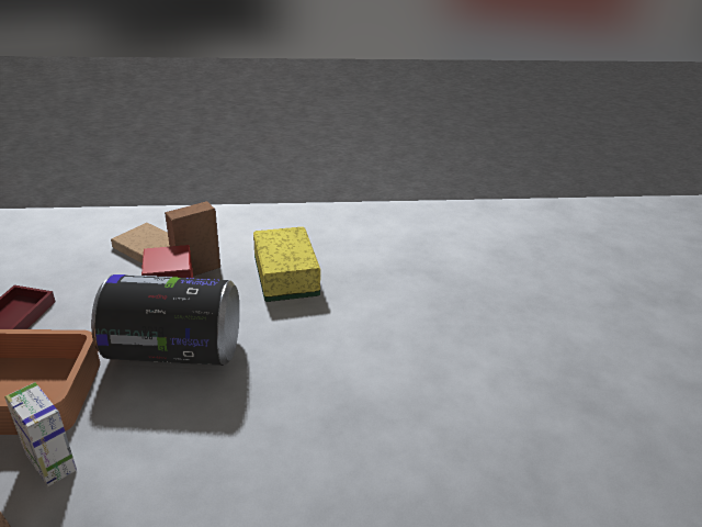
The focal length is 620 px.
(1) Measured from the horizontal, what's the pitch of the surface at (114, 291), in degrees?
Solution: 16
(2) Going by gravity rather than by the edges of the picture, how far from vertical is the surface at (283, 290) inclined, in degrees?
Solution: 2
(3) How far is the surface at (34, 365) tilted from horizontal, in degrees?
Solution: 0
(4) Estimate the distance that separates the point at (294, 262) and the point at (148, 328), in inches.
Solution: 6.8
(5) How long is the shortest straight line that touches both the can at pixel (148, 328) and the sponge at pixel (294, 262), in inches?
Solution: 1.9
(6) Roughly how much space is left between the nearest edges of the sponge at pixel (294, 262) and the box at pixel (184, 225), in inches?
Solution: 1.5
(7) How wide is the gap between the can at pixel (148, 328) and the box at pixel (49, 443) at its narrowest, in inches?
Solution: 2.8
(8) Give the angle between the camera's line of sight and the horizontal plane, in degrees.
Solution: 33
